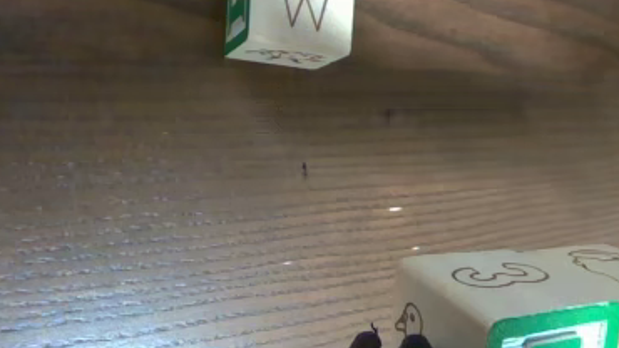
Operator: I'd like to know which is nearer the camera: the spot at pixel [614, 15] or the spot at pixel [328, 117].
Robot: spot at pixel [328, 117]
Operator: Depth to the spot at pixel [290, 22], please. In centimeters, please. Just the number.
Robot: 15.4
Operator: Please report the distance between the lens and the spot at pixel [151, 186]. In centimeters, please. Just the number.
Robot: 17.1
